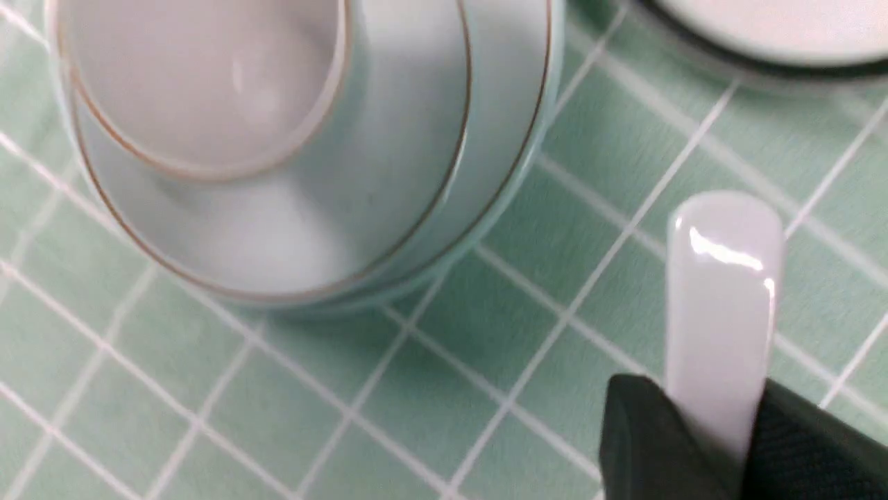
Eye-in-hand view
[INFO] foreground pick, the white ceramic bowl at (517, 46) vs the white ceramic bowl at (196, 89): white ceramic bowl at (196, 89)
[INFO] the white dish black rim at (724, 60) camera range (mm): 207
